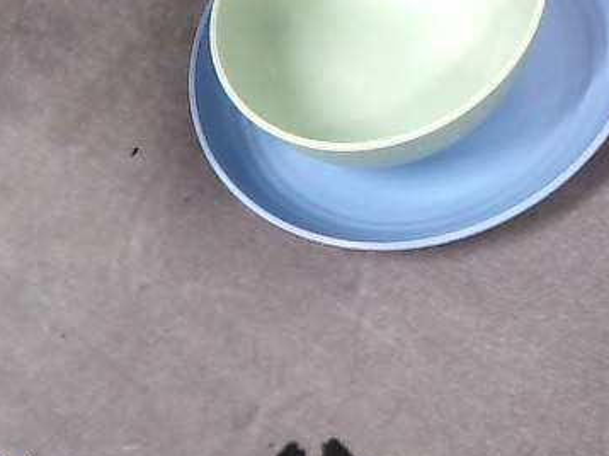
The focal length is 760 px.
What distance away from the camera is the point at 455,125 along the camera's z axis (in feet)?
0.95

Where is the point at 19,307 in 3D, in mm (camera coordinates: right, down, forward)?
(-139, 39, 375)

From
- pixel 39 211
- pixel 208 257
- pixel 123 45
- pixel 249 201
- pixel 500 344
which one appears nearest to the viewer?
pixel 500 344

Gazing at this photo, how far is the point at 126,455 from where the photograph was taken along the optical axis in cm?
32.9

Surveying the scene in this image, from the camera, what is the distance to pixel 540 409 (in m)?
0.29

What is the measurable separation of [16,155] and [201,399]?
0.581ft

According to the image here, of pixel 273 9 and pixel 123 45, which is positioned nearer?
pixel 273 9

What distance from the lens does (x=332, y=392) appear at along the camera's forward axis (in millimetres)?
315

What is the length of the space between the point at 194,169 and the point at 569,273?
0.18 m

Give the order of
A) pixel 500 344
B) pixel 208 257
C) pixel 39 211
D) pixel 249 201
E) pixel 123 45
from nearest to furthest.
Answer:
pixel 500 344
pixel 249 201
pixel 208 257
pixel 39 211
pixel 123 45

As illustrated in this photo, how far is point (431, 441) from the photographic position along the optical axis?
0.970 feet

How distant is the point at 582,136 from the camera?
0.32 metres

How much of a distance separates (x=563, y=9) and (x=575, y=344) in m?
0.15

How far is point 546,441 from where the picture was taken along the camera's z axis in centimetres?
28.4

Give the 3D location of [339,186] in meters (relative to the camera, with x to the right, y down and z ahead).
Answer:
(0.016, -0.019, 0.348)

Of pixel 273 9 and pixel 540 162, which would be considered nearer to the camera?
pixel 540 162

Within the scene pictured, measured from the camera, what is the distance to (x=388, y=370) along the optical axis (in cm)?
31.2

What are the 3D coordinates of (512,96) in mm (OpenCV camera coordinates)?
(92, -58, 342)

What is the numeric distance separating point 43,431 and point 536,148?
25.1cm

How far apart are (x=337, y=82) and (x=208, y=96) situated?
0.199 ft

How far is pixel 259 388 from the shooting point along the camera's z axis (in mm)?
325

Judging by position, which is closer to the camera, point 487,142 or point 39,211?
point 487,142
